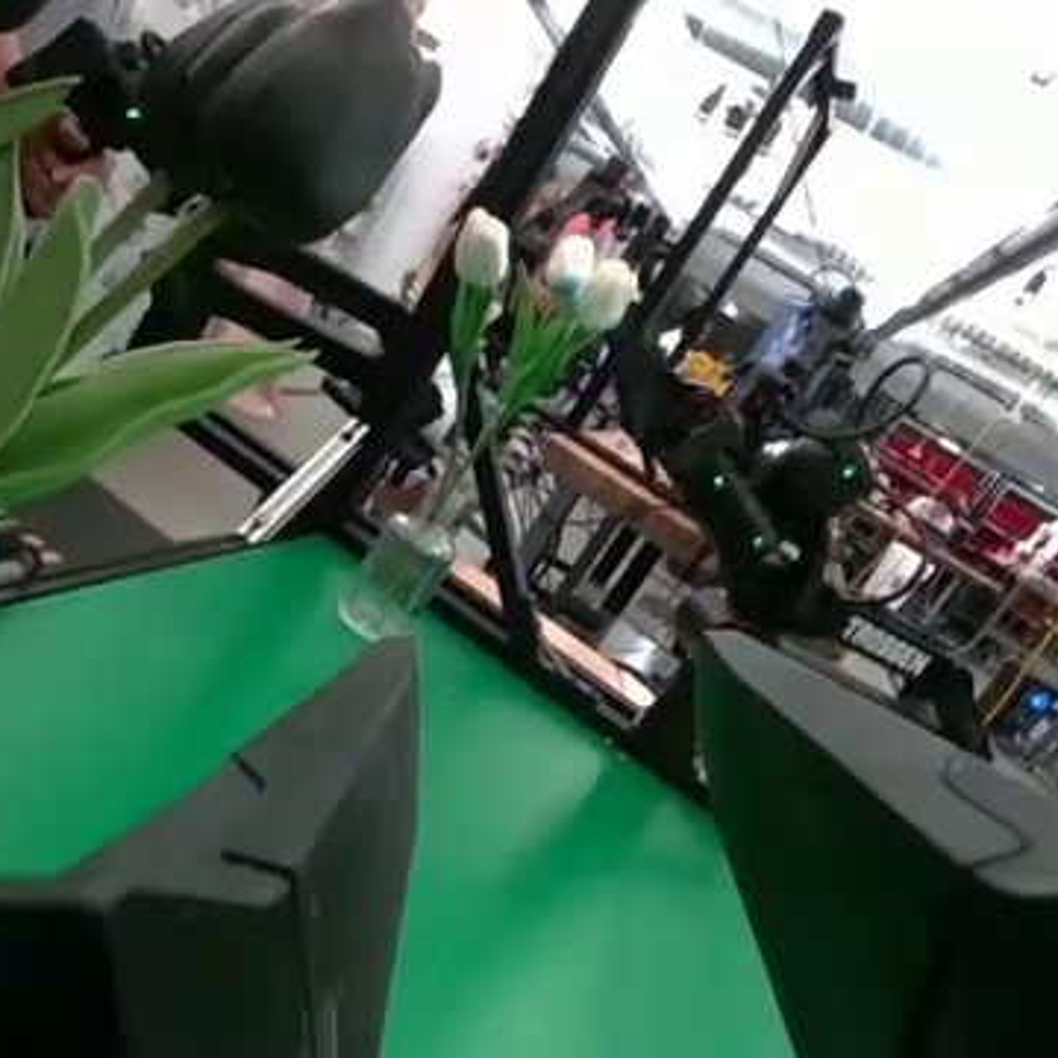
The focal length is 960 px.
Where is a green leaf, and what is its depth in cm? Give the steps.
Pixel: (177, 380)
Edges: (98, 375), (132, 443)
Apparent size = sqrt((132 - 98)^2 + (443 - 375)^2) = 76 px
Physical size ≈ 1.6 cm
Depth = focal length * physical size / apparent size = 960 * 1.6 / 76 = 20.2 cm
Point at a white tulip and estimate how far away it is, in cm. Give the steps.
Pixel: (486, 233)
Edges: (476, 287), (487, 212)
Apparent size = sqrt((487 - 476)^2 + (287 - 212)^2) = 76 px
Physical size ≈ 5.1 cm
Depth = focal length * physical size / apparent size = 960 * 5.1 / 76 = 64.4 cm
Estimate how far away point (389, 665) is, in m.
0.097
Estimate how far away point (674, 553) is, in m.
2.025
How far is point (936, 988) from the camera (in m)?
0.063
